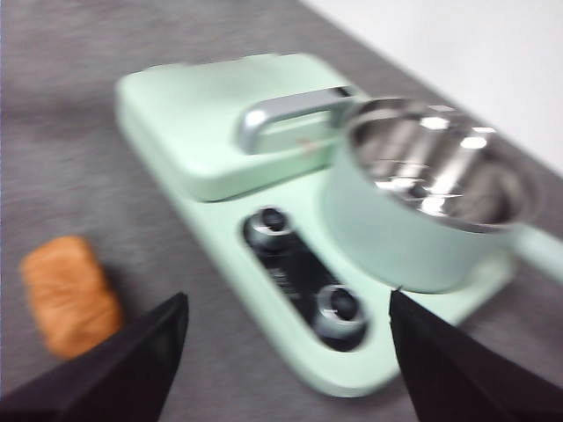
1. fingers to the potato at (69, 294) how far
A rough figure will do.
21 cm.
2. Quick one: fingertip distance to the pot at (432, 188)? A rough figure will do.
29 cm.
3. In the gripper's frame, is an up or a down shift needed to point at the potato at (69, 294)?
Down.
